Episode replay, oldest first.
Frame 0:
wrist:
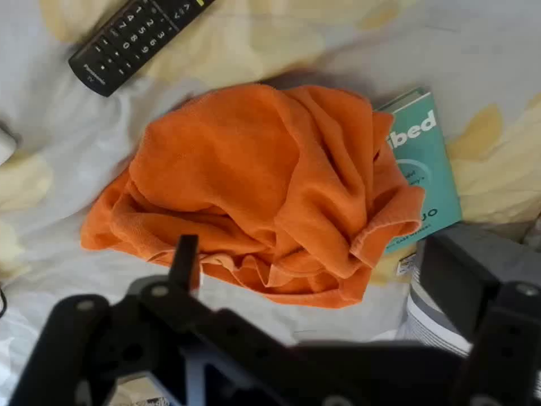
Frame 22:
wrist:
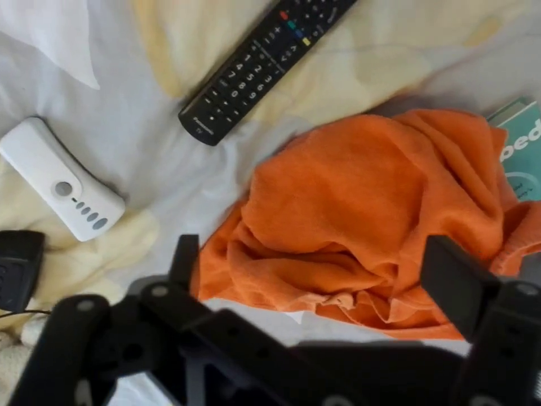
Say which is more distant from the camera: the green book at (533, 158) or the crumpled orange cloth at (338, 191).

The green book.

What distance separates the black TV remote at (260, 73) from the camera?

387mm.

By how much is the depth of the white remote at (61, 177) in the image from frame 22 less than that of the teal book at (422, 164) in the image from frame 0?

143mm.

